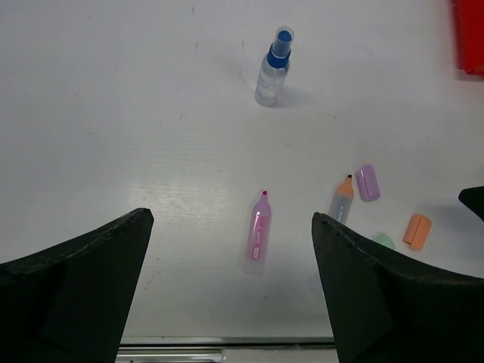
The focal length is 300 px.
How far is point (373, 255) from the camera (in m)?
0.09
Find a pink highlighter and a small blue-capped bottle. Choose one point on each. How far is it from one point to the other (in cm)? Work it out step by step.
Pink highlighter: pixel (255, 249), depth ≈ 36.4 cm
Small blue-capped bottle: pixel (274, 67), depth ≈ 31.1 cm
Difference in the image plane ≈ 20.4 cm
Depth difference = 36.4 - 31.1 = 5.3 cm
Distance = sqrt(difference in the image plane^2 + depth difference^2) = sqrt(20.4^2 + 5.3^2) = 21.1 cm
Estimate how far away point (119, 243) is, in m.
0.11
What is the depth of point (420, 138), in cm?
40.4
